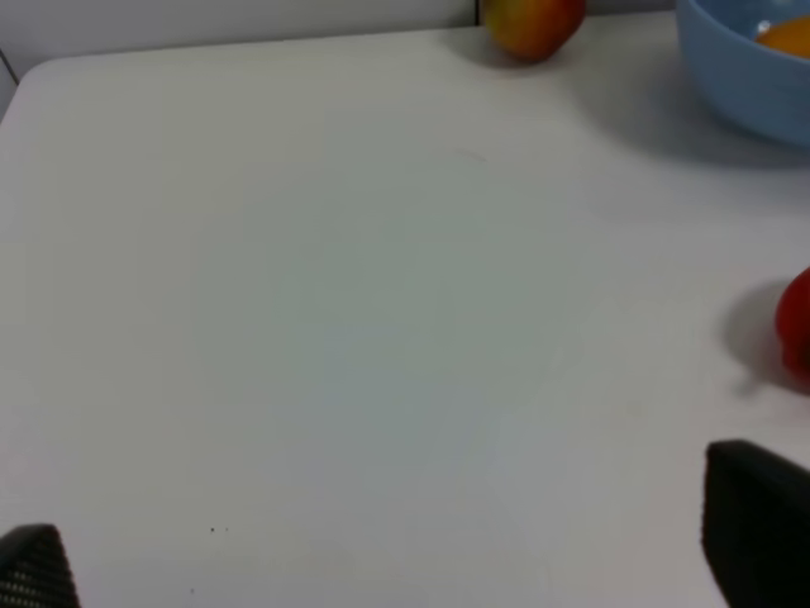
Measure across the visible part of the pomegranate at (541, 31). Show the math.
True size ≈ 6.2 cm
Opposite edges: (489, 31), (575, 31)
Size in the image = 575 − 489 = 86 px
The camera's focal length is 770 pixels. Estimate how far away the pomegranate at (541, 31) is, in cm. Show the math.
Depth = focal length × true size / size in the image = 770 × 6.2 / 86 = 55.5 cm
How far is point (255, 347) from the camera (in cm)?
42.5
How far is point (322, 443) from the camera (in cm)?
38.3
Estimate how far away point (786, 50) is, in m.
0.500
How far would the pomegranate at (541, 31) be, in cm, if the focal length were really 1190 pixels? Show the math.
Depth = focal length × true size / size in the image = 1190 × 6.2 / 86 = 85.8 cm
